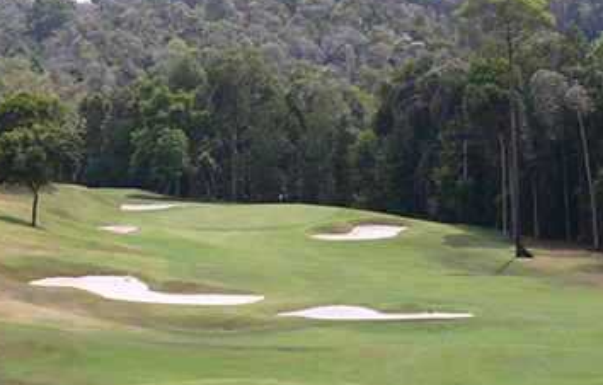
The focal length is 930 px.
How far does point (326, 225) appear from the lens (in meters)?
69.0

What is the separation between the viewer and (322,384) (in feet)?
72.3

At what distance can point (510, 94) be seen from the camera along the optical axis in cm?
6748

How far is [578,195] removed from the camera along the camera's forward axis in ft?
250

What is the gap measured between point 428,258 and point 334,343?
30.9 m

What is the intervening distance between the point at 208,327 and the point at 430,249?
102 ft

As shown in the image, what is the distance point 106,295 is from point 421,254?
26.2 meters

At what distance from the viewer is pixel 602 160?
73847 mm

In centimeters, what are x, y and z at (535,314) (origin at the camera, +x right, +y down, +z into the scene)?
(933, 485, 3650)

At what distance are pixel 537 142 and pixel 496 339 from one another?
47.6m

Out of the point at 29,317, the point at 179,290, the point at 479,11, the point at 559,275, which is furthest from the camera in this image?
the point at 479,11

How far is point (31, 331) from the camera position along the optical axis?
92.3 ft

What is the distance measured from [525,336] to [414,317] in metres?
5.66

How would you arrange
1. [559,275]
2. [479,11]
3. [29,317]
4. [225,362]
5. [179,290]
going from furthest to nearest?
[479,11] > [559,275] > [179,290] > [29,317] > [225,362]

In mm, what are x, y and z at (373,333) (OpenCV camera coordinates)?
(2587, 5026, 33127)

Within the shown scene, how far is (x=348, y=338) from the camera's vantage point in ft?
104

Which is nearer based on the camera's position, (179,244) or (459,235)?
(179,244)

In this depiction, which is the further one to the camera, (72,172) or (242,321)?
(72,172)

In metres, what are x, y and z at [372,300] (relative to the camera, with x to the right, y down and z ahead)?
(3.09, 4.73, 40.54)

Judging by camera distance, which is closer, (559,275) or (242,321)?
(242,321)

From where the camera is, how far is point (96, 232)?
5941 cm

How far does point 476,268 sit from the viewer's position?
57.8 m

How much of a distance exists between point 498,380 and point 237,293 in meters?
19.9
